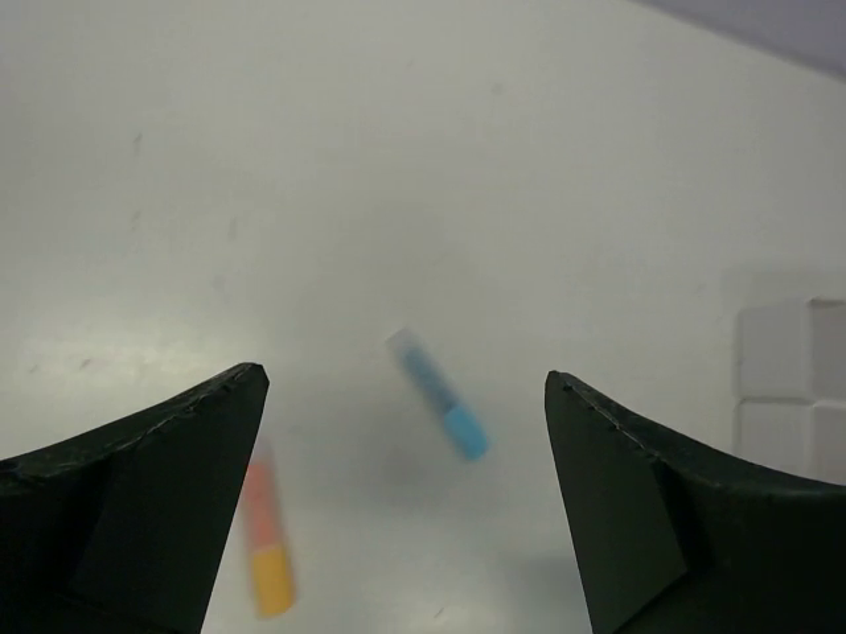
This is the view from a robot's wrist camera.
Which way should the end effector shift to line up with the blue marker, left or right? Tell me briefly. For alignment with the blue marker, the direction of travel is right.
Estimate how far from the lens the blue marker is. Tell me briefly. The blue marker sits 0.401 m from the camera.
